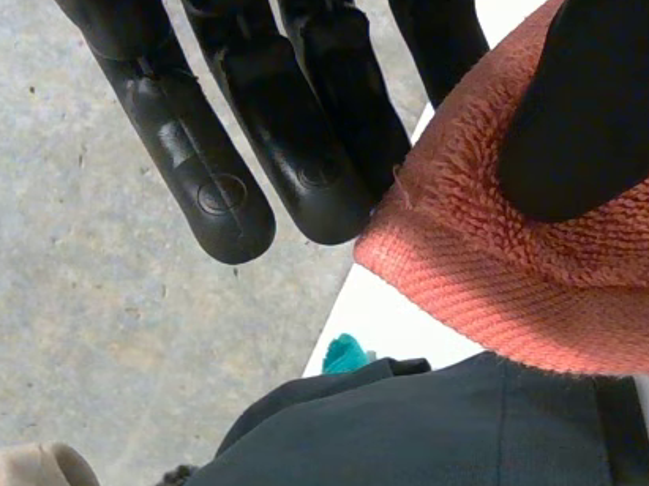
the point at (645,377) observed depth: 19.8 centimetres
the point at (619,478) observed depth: 16.5 centimetres
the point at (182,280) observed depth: 58.5 centimetres
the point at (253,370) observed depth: 60.4 centimetres
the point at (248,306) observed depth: 59.9 centimetres
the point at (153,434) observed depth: 59.1 centimetres
